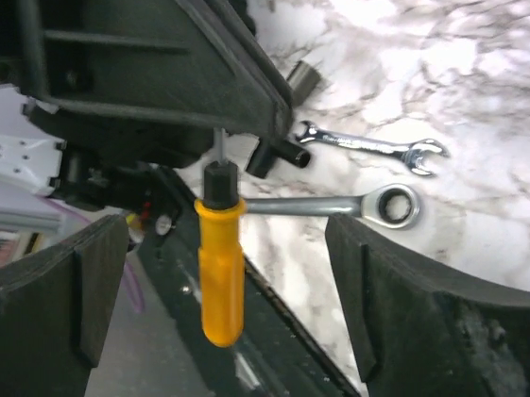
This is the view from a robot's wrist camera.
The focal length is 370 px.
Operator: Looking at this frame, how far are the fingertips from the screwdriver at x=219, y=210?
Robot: Something like 1.7 centimeters.
